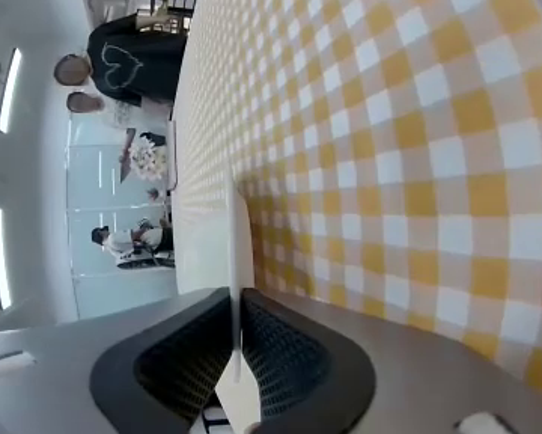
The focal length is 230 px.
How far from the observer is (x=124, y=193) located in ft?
10.420

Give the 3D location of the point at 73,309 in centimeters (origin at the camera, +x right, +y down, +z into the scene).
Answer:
(-309.7, 166.2, 285.6)

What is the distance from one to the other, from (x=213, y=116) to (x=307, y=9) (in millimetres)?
216

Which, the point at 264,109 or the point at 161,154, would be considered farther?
the point at 161,154

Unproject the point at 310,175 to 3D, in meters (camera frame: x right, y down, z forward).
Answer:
(0.020, -0.020, 0.112)

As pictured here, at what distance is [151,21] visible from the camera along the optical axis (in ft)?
3.131

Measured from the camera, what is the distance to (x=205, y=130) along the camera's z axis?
32.5 centimetres

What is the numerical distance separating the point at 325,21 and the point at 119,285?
13.491ft

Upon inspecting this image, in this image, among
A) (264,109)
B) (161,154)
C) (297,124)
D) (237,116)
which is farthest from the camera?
(161,154)

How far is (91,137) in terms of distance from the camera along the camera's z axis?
9.527 feet

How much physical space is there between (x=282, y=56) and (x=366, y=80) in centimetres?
7.0

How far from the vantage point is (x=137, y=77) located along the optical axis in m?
1.085

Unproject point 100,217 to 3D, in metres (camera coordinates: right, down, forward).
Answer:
(-2.666, 0.107, 3.028)

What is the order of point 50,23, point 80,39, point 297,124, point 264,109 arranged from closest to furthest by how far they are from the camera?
point 297,124 < point 264,109 < point 50,23 < point 80,39

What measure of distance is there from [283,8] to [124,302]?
418.1 centimetres

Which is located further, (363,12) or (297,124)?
(297,124)

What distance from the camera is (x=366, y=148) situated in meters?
0.078

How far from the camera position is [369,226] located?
0.271 feet

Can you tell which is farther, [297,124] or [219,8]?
[219,8]

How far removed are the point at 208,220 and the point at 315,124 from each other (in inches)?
11.71

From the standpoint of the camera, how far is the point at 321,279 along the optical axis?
0.420 feet

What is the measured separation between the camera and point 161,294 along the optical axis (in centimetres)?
346.8

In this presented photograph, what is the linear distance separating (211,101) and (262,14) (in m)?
0.172
